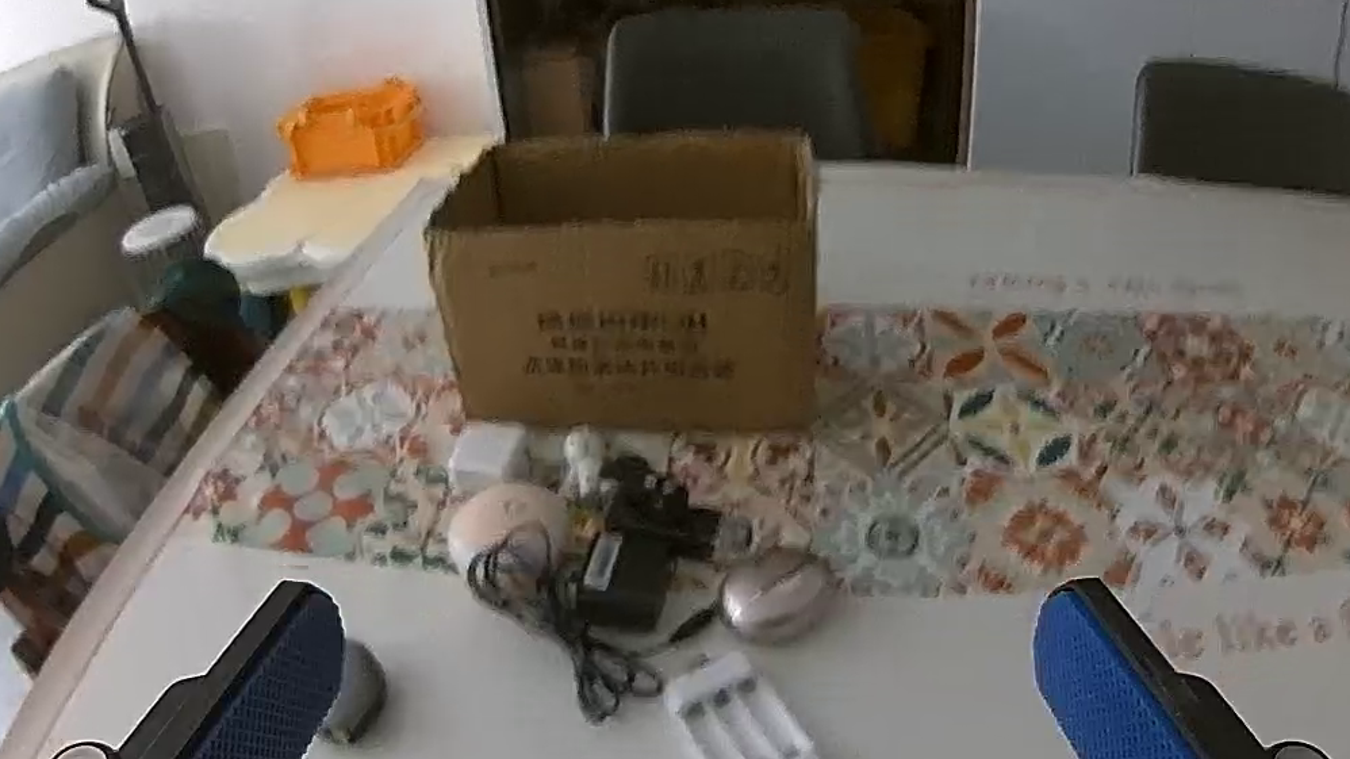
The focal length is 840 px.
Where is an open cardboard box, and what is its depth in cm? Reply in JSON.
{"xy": [631, 292], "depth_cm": 47.8}
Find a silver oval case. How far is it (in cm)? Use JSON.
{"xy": [775, 597], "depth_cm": 39.4}
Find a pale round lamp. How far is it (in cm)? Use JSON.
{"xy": [509, 522], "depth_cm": 43.7}
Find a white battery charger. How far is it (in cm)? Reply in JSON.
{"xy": [741, 739], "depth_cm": 35.1}
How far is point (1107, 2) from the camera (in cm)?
112.4
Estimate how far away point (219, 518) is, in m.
0.492
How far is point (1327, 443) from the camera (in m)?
0.473
